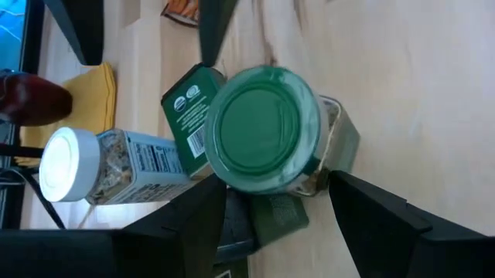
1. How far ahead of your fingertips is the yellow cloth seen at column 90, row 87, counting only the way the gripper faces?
about 239 mm
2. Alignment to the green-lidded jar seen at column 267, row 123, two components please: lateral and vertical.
4 mm to the left / 32 mm up
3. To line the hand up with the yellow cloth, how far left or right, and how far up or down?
225 mm to the left / 10 mm up
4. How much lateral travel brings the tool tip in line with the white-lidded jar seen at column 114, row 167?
95 mm to the left
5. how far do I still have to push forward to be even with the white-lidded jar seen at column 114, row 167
about 43 mm
